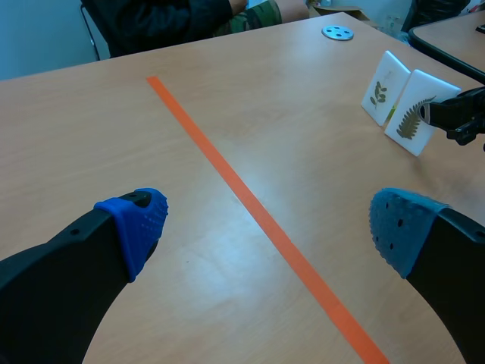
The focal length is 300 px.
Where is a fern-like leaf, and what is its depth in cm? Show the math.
Position in the image: (406, 130)
Edges: (402, 137), (423, 100)
Size in pixels = √((423 - 402)² + (137 - 100)²) = 43 px
Actual size ≈ 6.1 cm
Distance from the camera = focal length · actual size / size in pixels = 300 · 6.1 / 43 = 42.6 cm
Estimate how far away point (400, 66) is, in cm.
43.5
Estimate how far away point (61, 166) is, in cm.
37.4
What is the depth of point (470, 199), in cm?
39.6
